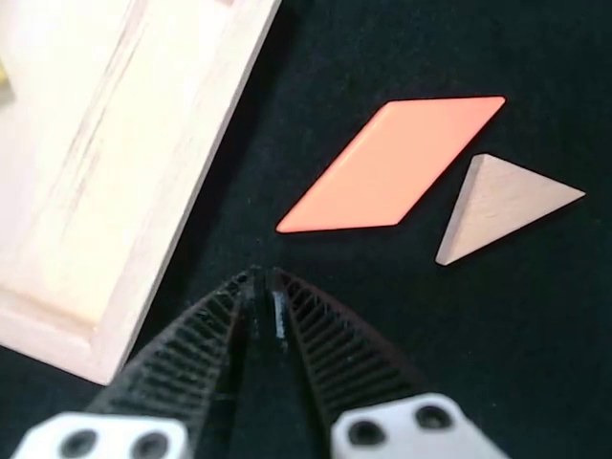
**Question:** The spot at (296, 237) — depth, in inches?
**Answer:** 5.3 in.

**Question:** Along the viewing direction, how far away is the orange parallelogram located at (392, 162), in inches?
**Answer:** 5.1 in.

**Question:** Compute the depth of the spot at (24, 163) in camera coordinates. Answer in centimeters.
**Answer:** 12.5 cm.

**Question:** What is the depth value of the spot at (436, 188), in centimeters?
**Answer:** 13.7 cm.

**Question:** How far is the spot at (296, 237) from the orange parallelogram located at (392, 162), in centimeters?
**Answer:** 3.7 cm.

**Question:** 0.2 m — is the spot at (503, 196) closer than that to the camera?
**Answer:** Yes.

